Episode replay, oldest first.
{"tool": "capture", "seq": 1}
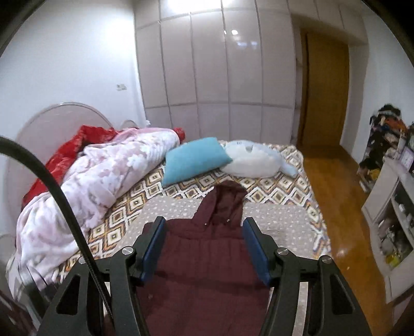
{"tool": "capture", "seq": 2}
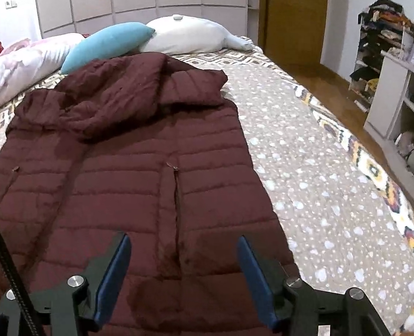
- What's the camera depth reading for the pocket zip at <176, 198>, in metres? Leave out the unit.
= 0.24
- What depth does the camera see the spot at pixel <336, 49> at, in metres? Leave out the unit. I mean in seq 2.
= 2.29
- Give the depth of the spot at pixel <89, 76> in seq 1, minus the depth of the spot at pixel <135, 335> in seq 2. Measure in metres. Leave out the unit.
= 0.92
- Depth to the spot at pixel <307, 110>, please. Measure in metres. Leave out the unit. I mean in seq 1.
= 2.10
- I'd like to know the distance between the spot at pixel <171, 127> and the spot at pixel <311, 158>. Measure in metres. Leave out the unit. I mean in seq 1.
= 2.25
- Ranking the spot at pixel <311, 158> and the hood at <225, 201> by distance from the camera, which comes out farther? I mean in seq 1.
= spot at pixel <311, 158>
